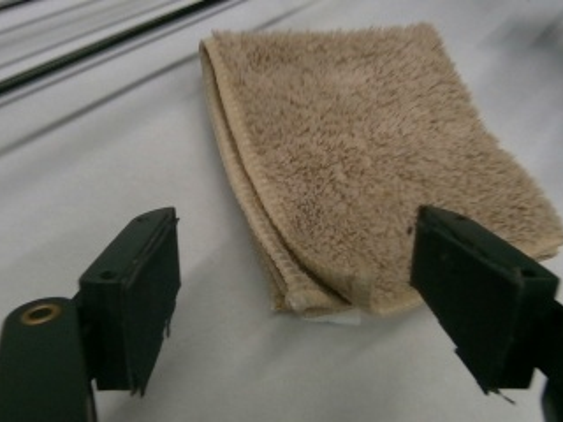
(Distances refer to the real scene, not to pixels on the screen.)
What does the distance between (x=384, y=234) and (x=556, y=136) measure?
0.492 ft

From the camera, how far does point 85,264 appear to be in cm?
12.3

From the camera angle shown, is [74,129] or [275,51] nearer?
[74,129]

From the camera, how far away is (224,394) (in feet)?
0.38

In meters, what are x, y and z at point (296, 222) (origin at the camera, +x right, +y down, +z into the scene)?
(0.005, 0.004, 0.132)

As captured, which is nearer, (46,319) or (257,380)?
(46,319)

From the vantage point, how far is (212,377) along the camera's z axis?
117mm

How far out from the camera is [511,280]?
66mm

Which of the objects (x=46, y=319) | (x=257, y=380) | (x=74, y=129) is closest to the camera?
(x=46, y=319)

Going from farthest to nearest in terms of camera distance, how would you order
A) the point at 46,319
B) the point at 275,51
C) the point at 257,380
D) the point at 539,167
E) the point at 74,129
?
1. the point at 539,167
2. the point at 275,51
3. the point at 74,129
4. the point at 257,380
5. the point at 46,319

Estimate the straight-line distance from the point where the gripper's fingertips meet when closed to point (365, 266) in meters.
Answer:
0.03

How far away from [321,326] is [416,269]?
49mm

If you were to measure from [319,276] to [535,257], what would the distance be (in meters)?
0.09

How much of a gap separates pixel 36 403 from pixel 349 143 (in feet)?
0.44

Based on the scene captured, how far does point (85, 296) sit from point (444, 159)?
151 mm

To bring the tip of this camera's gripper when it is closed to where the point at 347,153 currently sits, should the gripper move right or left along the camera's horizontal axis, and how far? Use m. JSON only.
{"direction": "right", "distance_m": 0.024}

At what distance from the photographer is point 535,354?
0.222ft

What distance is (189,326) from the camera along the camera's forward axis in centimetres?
12.3

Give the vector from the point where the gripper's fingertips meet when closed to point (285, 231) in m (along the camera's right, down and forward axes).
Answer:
(0.000, -0.001, 0.014)

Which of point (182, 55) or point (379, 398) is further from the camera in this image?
point (182, 55)

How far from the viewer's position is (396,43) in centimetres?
19.6

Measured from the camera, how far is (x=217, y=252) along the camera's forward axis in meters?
0.14

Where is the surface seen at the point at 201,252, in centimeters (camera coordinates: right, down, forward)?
(-2.9, 1.5, 13.6)

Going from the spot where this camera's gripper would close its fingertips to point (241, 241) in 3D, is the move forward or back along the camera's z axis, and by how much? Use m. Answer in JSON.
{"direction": "forward", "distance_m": 0.028}

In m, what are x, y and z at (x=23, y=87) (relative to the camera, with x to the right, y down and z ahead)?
(-0.106, -0.051, 0.148)

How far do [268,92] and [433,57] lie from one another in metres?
0.10

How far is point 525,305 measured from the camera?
0.07 meters
